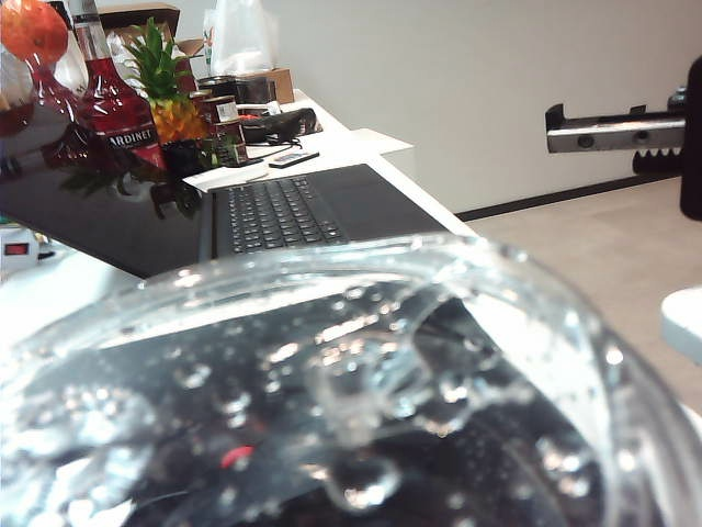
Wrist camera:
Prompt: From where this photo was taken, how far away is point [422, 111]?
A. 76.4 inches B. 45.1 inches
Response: A.

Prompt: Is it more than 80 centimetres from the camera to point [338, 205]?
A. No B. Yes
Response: A.

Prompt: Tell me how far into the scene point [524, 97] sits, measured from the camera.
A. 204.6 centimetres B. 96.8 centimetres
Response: A.

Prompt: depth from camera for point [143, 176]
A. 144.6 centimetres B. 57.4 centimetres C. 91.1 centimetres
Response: B.

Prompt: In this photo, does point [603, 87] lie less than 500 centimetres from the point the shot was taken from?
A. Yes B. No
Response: A.

